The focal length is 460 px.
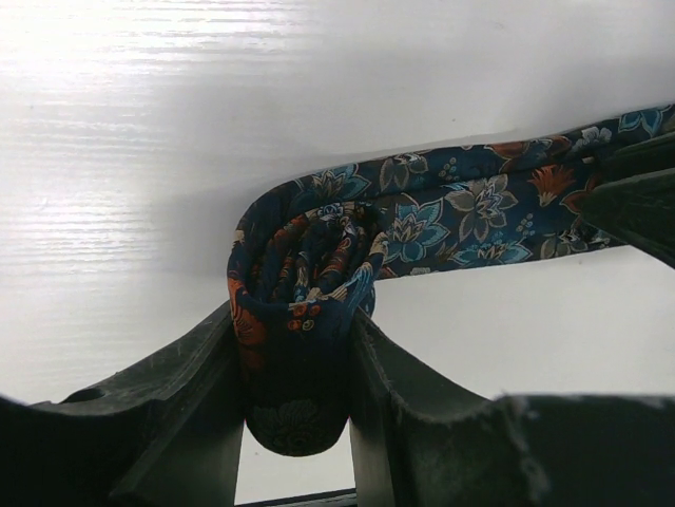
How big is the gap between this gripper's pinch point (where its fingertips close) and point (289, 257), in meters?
0.018

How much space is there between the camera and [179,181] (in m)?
0.181

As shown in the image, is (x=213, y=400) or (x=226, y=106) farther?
(x=226, y=106)

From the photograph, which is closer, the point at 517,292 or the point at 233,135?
the point at 233,135

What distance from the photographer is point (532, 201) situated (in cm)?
20.9

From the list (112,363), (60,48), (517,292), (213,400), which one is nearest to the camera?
(213,400)

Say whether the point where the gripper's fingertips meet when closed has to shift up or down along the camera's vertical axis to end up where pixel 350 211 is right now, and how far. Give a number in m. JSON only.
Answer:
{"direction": "up", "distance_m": 0.034}

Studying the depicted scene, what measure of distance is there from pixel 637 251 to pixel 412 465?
255 mm

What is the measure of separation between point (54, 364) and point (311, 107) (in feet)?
0.517

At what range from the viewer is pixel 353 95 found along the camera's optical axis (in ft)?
0.613

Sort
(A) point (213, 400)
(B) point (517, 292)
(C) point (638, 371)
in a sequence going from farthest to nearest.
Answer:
(C) point (638, 371) > (B) point (517, 292) > (A) point (213, 400)

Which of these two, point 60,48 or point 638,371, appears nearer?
point 60,48

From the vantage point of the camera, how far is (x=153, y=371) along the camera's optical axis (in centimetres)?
8.6

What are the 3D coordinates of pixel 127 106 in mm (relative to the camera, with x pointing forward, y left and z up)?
(167, 79, 55)

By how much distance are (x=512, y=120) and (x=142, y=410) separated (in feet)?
0.649

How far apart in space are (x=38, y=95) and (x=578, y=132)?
22.3 cm

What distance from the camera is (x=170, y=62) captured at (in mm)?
166

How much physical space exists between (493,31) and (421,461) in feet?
0.626

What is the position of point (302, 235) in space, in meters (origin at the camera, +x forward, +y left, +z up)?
(0.161, 0.013, 0.006)

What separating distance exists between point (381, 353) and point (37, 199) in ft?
0.491

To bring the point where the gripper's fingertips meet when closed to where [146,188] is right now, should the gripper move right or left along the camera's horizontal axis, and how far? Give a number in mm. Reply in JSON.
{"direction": "left", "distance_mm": 63}

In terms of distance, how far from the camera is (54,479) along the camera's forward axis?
4.1cm

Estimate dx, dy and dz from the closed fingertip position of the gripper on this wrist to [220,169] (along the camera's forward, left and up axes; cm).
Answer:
(3.5, 3.4, 5.2)

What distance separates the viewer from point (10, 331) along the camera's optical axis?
18.3cm

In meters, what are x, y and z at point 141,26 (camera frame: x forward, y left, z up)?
(0.159, 0.070, 0.081)

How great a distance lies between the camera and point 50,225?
0.569 ft

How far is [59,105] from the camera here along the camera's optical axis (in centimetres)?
16.1
